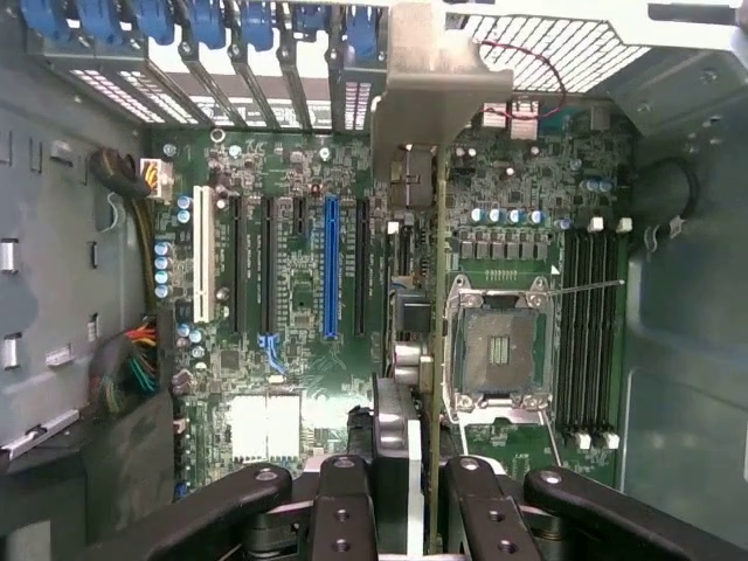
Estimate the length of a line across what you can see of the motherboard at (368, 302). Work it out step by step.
Real size: about 31.6 cm
Endpoints: (159, 307), (622, 296)
Size in pixels = sqrt((622 - 159)^2 + (307 - 296)^2) = 463 px
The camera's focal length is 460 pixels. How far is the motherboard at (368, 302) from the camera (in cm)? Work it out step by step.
Distance = focal length * real size / size in pixels = 460 * 31.6 / 463 = 31.4 cm
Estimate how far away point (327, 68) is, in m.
0.20
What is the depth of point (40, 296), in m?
0.20
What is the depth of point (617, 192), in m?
0.32
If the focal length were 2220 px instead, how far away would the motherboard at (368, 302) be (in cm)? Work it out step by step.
Distance = focal length * real size / size in pixels = 2220 * 31.6 / 463 = 151.5 cm
